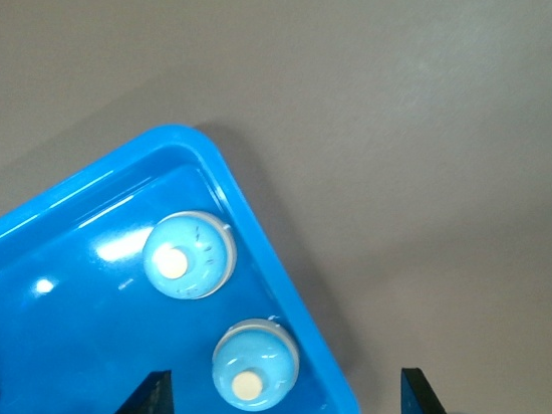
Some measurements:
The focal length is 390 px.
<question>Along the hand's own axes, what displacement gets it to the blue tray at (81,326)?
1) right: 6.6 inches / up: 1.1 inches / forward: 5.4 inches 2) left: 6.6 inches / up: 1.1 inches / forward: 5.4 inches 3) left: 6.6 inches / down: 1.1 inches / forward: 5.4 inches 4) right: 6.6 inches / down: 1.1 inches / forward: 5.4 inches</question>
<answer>3</answer>
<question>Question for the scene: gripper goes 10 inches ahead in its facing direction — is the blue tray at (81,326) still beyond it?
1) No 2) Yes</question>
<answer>1</answer>
